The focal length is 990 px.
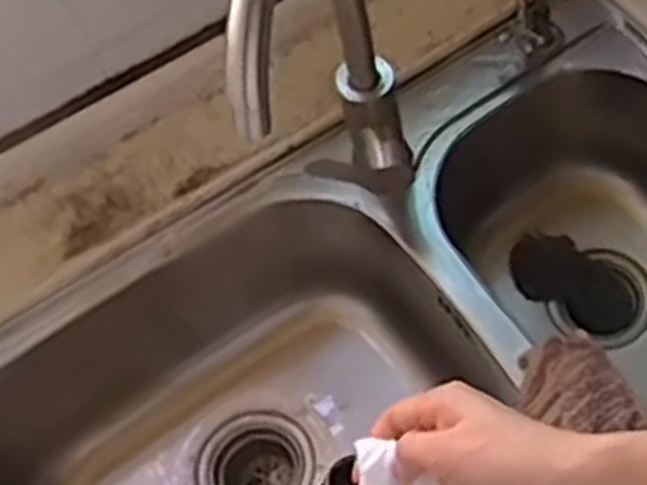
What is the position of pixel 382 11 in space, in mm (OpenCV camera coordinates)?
(54, -212, 907)

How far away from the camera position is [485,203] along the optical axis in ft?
3.423

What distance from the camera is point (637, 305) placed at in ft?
3.113

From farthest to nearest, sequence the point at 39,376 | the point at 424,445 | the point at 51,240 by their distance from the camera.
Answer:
the point at 39,376, the point at 51,240, the point at 424,445

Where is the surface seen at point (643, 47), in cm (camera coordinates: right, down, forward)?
(29.5, -18.1, 88.2)

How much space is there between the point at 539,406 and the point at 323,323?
0.297 m

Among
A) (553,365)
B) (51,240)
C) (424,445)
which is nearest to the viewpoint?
(424,445)

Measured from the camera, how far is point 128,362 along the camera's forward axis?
0.974 m

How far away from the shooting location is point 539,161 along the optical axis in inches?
39.02

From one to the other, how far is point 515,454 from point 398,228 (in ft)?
1.238

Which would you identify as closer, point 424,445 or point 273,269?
point 424,445

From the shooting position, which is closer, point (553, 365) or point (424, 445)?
point (424, 445)

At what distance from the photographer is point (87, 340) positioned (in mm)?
957

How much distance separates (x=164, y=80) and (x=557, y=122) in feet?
1.204

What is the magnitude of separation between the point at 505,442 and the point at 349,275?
0.475 metres

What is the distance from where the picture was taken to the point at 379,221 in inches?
33.49

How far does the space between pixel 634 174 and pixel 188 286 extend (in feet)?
1.450

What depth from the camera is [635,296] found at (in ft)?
3.119

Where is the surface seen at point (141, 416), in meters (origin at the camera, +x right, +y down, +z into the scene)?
(-0.164, 0.161, 0.965)

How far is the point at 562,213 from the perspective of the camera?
1.017 meters

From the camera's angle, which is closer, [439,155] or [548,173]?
[439,155]

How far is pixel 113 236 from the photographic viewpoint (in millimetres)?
857

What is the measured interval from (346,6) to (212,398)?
44.7 centimetres
